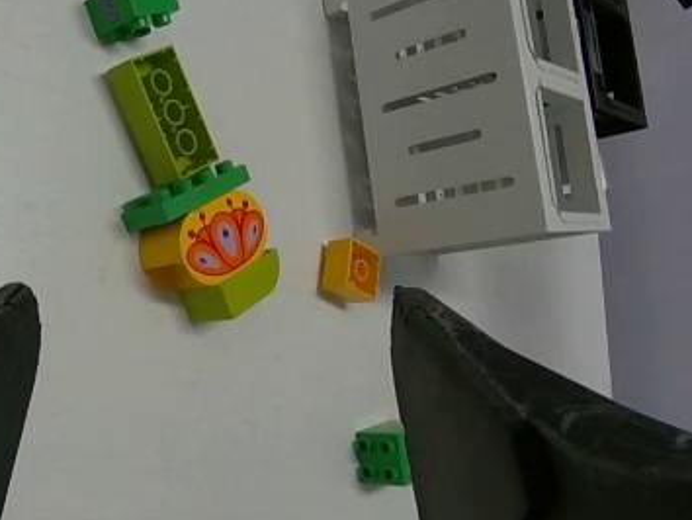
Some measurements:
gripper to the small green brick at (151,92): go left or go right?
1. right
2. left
2. left
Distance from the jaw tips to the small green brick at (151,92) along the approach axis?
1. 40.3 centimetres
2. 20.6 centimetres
2. 20.6 centimetres
